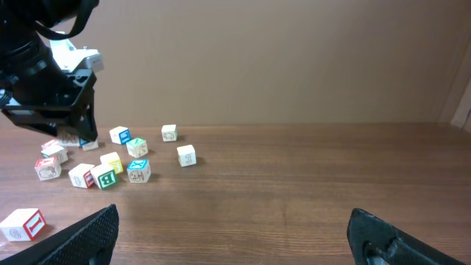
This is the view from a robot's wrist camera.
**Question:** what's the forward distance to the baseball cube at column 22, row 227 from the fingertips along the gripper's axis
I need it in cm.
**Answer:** 14.7 cm

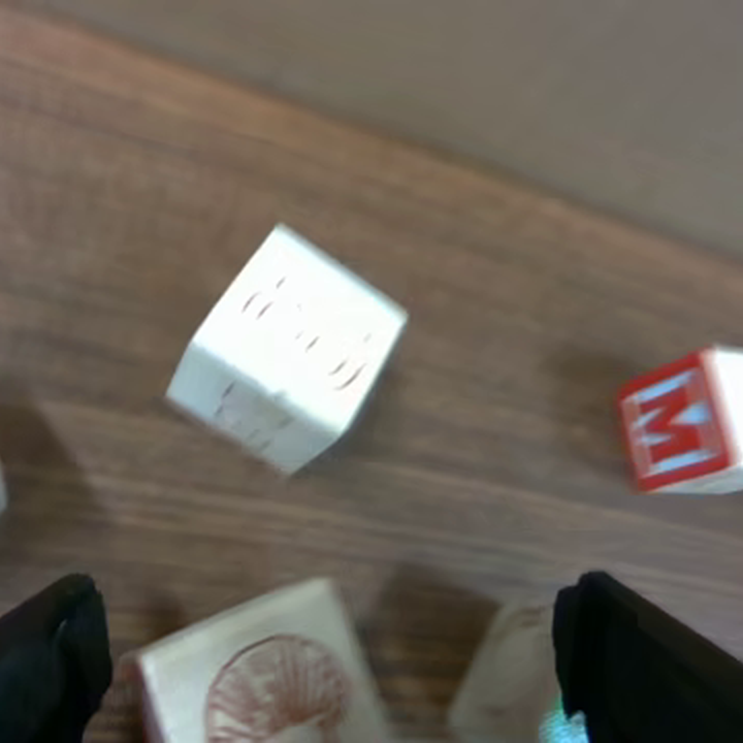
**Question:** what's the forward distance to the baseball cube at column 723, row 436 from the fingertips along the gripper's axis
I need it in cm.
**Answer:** 6.4 cm

